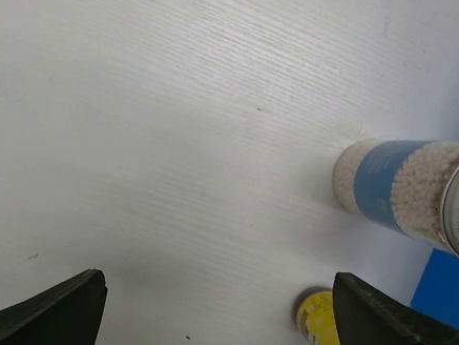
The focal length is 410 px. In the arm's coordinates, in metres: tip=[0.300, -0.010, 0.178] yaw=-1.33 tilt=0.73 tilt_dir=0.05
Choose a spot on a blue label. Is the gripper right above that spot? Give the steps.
Blue label: pixel (373, 180)
Spot straight below the gripper: (190, 220)
Gap right in the image ≈ 0.109 m
Gap up in the image ≈ 0.031 m
Image right, in the arm's axes = (cos(yaw), sin(yaw)) = (cos(-1.33), sin(-1.33)) = (0.238, -0.971)
Image up, in the arm's axes = (-sin(yaw), cos(yaw)) = (0.971, 0.238)
Move = gap right · image right + gap up · image up = 0.109 · (0.238, -0.971) + 0.031 · (0.971, 0.238) = (0.056, -0.098) m
Target = tip + move = (0.300, -0.010) + (0.056, -0.098) = (0.356, -0.108) m
Distance to move = √(0.056² + (-0.098)²) = 0.113 m
Lined up (within 0.02 m)? 0.113 ≥ 0.02, so no
